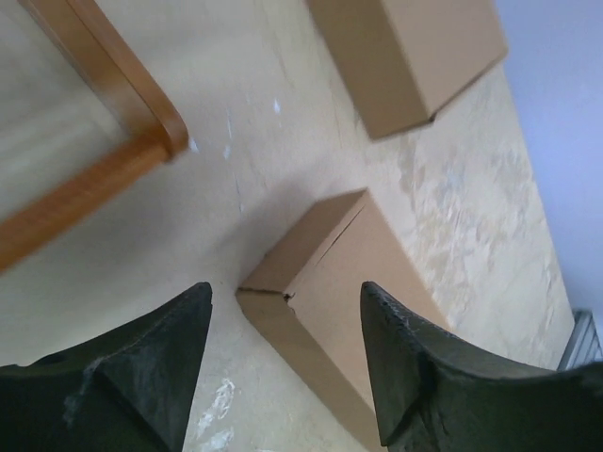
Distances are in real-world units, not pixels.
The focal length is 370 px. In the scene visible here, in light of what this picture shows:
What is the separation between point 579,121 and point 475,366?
60.2cm

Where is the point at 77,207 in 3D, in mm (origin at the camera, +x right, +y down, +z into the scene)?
(-97, -9, 154)

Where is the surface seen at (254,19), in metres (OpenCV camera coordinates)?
(-0.036, -0.146, 0.254)

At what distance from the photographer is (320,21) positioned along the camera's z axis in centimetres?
28.4

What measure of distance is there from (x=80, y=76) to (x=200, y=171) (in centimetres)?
7.5

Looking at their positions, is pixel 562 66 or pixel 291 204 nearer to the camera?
pixel 291 204

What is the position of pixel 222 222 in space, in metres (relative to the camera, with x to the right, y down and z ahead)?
(-0.051, -0.004, 0.225)

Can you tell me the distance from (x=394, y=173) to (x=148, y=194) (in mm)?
217

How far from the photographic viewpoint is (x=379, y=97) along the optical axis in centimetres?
28.9

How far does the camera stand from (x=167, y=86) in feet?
0.692

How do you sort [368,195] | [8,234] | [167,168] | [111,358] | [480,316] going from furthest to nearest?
[480,316] > [368,195] > [167,168] > [8,234] > [111,358]

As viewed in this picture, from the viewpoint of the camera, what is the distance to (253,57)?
25.0 centimetres

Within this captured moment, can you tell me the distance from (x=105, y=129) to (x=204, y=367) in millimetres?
141

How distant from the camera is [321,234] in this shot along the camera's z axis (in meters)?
0.218

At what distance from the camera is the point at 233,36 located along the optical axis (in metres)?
0.241

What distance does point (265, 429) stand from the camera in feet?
0.758

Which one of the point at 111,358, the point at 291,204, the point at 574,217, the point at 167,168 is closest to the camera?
the point at 111,358

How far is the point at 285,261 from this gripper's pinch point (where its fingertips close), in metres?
0.070

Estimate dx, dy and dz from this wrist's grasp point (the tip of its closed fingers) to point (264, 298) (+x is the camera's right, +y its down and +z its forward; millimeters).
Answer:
(-15, 14, 55)

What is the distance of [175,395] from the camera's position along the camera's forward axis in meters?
0.111

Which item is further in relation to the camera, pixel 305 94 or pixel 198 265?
pixel 305 94

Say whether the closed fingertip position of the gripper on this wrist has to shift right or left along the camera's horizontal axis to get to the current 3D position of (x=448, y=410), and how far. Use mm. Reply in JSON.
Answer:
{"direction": "right", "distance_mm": 35}

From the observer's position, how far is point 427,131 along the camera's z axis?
37.4 cm

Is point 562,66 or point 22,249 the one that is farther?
point 562,66

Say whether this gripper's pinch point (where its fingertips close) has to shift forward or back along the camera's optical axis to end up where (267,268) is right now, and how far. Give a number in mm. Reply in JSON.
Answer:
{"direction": "forward", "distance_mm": 78}

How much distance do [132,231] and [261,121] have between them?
11.2 cm

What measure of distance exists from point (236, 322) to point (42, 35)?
180 millimetres
